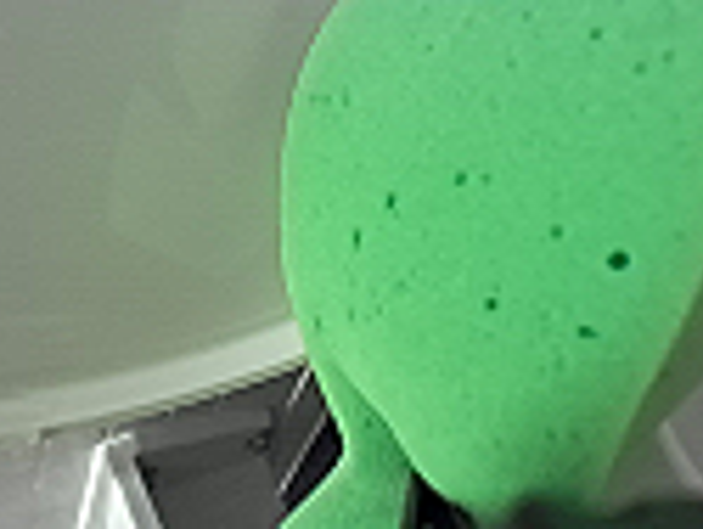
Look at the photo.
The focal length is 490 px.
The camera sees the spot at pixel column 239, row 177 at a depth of 7 inches.
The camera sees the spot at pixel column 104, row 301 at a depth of 7 inches.
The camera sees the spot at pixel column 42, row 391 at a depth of 7 inches.
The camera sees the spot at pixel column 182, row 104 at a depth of 6 inches.
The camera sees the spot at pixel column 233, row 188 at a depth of 7 inches.
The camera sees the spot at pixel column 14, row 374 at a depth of 7 inches.
